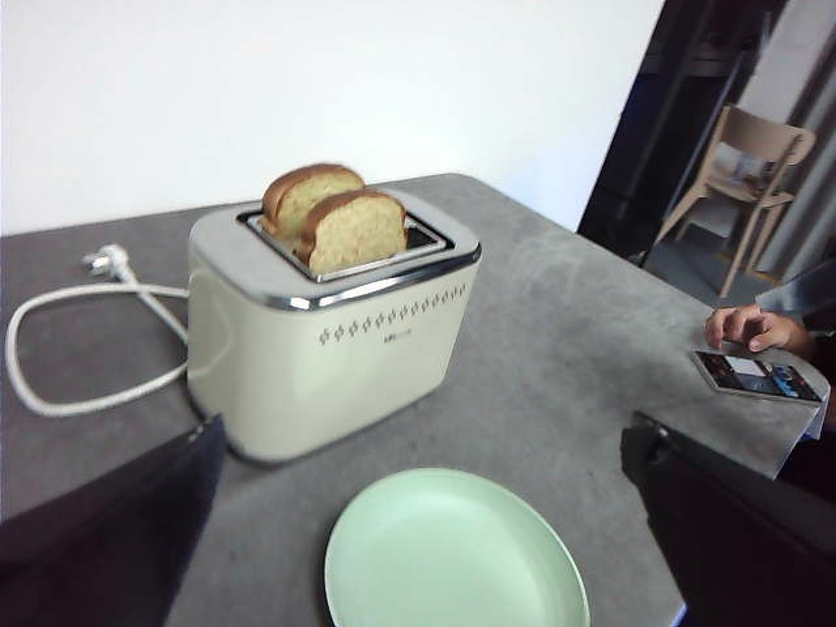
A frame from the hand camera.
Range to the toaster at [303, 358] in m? Around 0.450m
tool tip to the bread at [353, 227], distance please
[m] Around 0.360m
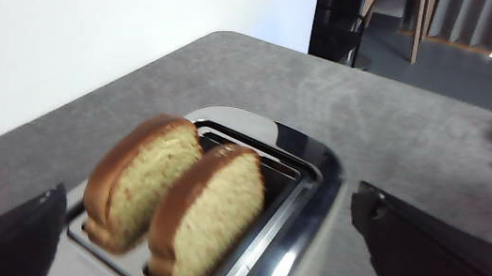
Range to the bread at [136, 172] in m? Around 0.279m
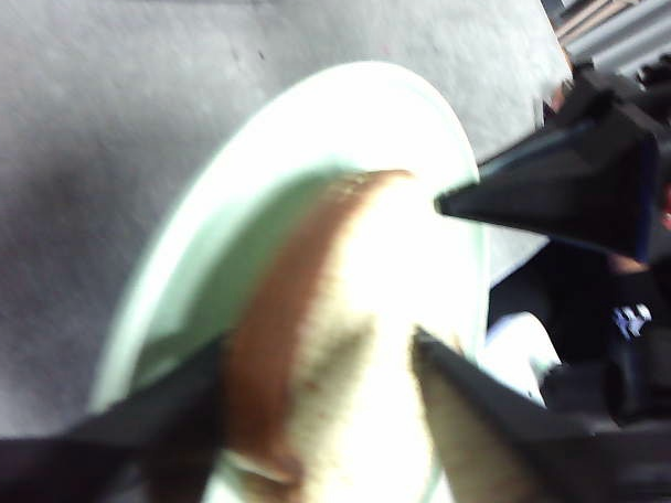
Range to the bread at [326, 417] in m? Around 0.112m
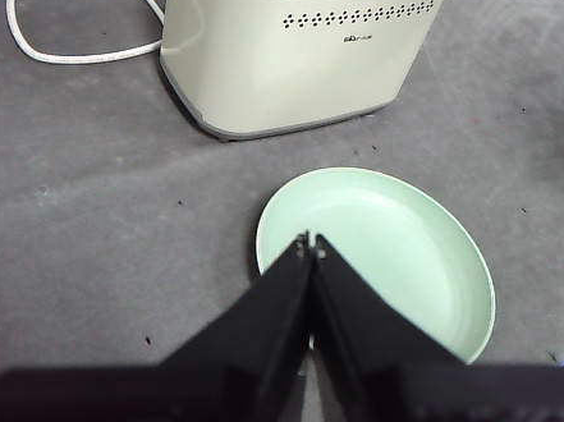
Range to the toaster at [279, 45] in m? Around 0.472m
